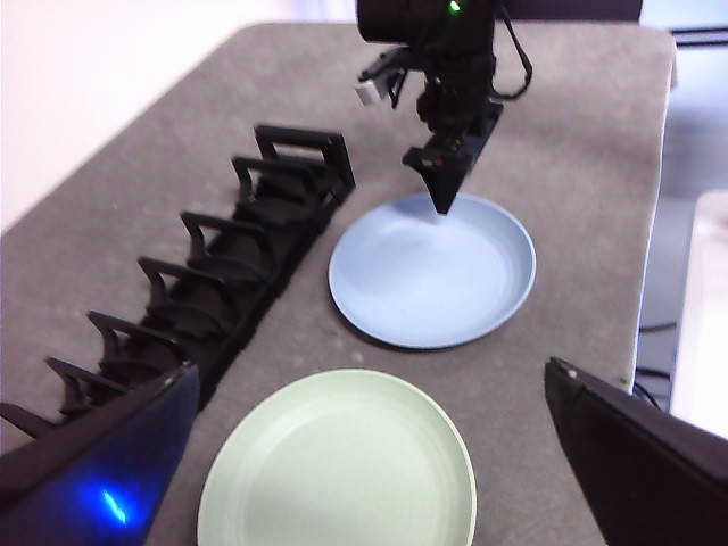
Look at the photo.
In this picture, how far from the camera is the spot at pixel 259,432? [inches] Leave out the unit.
16.5
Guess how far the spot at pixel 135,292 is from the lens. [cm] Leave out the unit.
57.7
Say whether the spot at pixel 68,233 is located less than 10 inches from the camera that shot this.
No
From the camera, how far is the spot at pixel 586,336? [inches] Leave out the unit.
17.6
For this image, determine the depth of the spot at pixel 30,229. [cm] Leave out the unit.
69.0
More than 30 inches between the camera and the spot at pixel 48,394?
No
